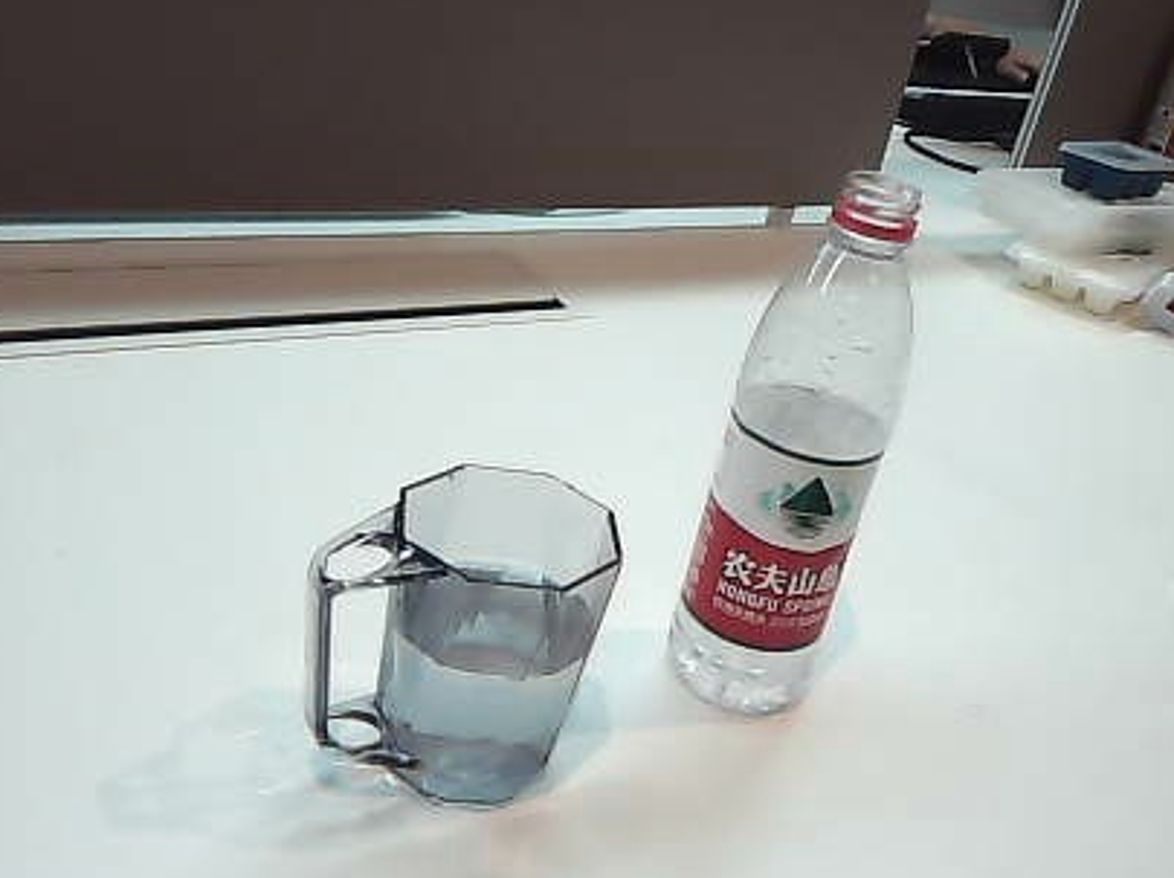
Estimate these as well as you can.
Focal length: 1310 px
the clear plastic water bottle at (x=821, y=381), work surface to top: 221 mm.
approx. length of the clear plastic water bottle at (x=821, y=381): 231 mm.
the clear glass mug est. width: 102 mm.
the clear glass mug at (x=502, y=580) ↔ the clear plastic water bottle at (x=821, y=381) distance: 148 mm.
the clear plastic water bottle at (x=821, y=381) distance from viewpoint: 500 mm.
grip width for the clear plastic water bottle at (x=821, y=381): 61 mm.
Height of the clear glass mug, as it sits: 104 mm.
